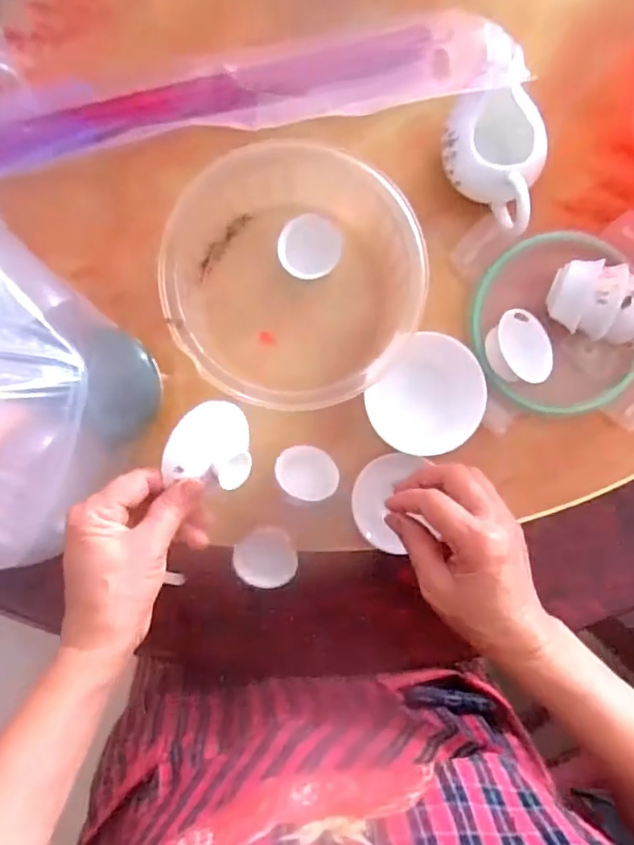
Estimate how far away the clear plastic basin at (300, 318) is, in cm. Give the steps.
Edges: (157, 275), (429, 275)
Actual span ≈ 19.2 cm
Span in pixels = 429 − 157 = 272 px
Focal length ≈ 590 px
Depth = focal length × actual span ÷ span in pixels = 590 × 19.2 ÷ 272 = 41.6 cm
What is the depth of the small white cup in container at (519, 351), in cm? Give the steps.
Edges: (516, 308), (516, 381)
Actual span ≈ 5.5 cm
Span in pixels = 381 − 308 = 73 px
Depth = focal length × actual span ÷ span in pixels = 590 × 5.5 ÷ 73 = 44.5 cm
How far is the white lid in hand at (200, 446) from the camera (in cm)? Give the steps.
Edges: (164, 448), (249, 448)
Actual span ≈ 5.5 cm
Span in pixels = 249 − 164 = 85 px
Depth = focal length × actual span ÷ span in pixels = 590 × 5.5 ÷ 85 = 38.2 cm
